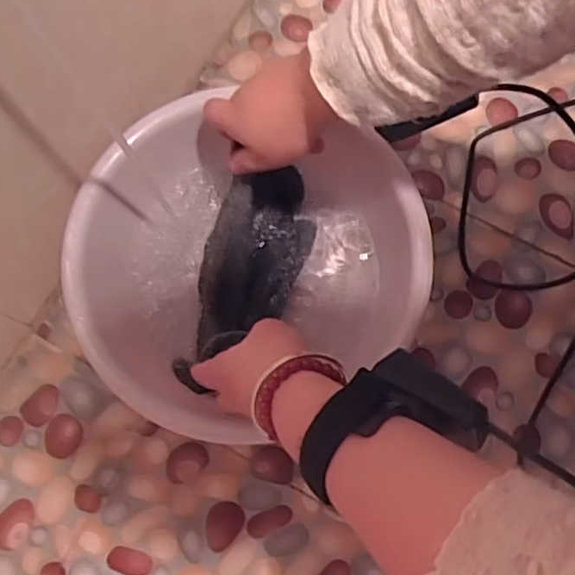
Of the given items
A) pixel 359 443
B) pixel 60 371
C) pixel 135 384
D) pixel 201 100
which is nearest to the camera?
pixel 359 443

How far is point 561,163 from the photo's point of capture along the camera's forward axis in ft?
1.922

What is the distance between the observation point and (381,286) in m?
0.519

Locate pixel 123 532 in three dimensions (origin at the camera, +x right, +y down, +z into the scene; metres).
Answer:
(-0.142, 0.212, 0.518)

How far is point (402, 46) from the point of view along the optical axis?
12.39 inches

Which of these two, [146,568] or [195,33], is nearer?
[146,568]

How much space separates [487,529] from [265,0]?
587mm

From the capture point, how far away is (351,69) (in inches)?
13.31

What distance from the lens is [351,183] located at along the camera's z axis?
545 mm

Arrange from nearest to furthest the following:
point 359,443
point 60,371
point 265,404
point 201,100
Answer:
point 359,443 → point 265,404 → point 201,100 → point 60,371

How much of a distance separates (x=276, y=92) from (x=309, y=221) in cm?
17.5

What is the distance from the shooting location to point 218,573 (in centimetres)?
51.2

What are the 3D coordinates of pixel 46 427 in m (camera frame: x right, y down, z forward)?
(-0.218, 0.126, 0.542)

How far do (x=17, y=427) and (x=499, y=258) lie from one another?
0.470 metres

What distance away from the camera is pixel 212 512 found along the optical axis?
52.0 centimetres

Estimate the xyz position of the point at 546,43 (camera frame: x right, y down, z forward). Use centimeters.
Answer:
(12.3, -11.6, 28.5)

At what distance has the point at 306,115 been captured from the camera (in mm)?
390

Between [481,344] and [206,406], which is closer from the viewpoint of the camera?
[206,406]

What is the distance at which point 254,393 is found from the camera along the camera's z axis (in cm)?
35.6

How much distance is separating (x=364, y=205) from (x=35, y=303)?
0.311 meters

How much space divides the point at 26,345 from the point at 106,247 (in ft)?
0.454

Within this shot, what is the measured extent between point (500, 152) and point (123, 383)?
0.419m

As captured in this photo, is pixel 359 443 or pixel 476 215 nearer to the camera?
pixel 359 443
